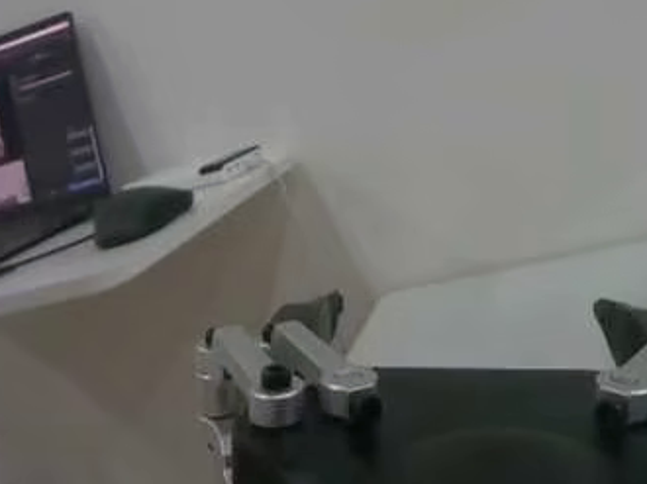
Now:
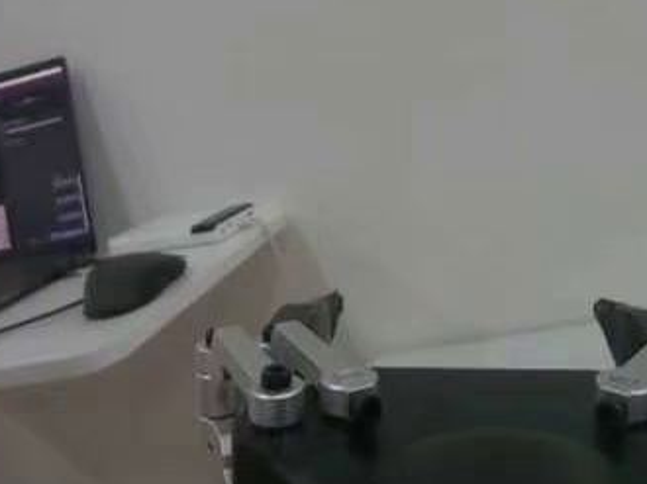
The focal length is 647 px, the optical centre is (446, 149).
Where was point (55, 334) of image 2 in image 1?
[71, 261]
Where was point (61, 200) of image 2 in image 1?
[76, 152]
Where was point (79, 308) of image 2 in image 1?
[91, 240]
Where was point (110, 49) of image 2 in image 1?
[114, 2]
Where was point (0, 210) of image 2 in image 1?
[19, 165]
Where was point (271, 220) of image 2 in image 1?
[278, 161]
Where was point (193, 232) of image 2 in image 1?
[201, 172]
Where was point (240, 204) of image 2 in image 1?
[247, 147]
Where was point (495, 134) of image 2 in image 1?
[493, 64]
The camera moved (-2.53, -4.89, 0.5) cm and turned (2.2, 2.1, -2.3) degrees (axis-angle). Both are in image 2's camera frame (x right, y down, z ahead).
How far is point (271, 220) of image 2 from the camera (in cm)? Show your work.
In image 1: (278, 161)
Lens distortion: small
Corrected for the turn = (278, 161) rotated by (-2.2, -2.1, 2.3) degrees = (251, 179)
Disparity in y = 179 - 220 = -41 px
Pixels from centre = 179 - 149 = 30 px
Depth = (focal length × move down - pixels from centre × move ahead) / disparity = (647 × (-4.89) - 30 × 0.5) / (-41) = (-3163.83 - 15) / (-41) = -3178.83 / (-41) = 77.5 cm
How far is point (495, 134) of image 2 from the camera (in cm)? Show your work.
In image 1: (493, 64)
Lens distortion: small
Corrected for the turn = (493, 64) rotated by (-2.2, -2.1, 2.3) degrees = (472, 91)
Disparity in y = 91 - 134 = -43 px
Pixels from centre = 91 - 149 = -58 px
Depth = (focal length × move down - pixels from centre × move ahead) / disparity = (647 × (-4.89) - (-58) × 0.5) / (-43) = (-3163.83 - (-29)) / (-43) = -3134.83 / (-43) = 72.9 cm
